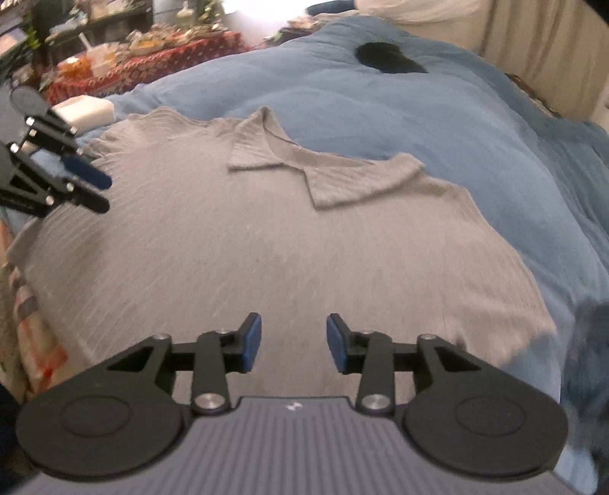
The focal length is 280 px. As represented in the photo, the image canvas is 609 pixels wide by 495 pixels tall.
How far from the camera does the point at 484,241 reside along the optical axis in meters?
0.26

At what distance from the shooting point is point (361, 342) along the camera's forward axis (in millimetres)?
95

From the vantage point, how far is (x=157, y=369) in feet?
0.22

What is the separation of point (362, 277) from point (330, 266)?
28 millimetres

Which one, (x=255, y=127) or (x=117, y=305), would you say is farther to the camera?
(x=255, y=127)

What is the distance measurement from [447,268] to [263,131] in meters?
0.33

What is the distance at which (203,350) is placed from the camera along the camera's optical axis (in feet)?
0.26

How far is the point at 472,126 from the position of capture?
0.46m

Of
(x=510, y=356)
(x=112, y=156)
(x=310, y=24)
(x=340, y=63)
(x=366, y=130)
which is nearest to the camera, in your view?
(x=510, y=356)

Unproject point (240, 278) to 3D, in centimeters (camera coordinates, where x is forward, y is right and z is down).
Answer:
(22.3, -4.8, 1.7)

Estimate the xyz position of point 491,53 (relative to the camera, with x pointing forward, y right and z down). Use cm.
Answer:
(105.2, 113.9, -121.1)

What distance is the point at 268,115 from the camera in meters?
0.42

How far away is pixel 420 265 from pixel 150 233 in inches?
10.08

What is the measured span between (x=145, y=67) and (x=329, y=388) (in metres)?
1.46

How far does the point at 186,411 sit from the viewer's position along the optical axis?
0.05 metres

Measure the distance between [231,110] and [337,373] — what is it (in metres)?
0.47

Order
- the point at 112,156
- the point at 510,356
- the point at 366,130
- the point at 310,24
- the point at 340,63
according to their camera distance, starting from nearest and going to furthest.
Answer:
the point at 510,356 < the point at 112,156 < the point at 366,130 < the point at 340,63 < the point at 310,24

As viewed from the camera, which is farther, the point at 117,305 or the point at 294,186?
the point at 294,186

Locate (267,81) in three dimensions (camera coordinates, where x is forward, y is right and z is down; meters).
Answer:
(0.576, -0.078, -0.416)

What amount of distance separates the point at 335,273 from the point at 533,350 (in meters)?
0.20

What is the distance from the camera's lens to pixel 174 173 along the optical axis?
319mm

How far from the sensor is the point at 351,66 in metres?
0.80

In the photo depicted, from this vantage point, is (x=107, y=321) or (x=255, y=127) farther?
(x=255, y=127)
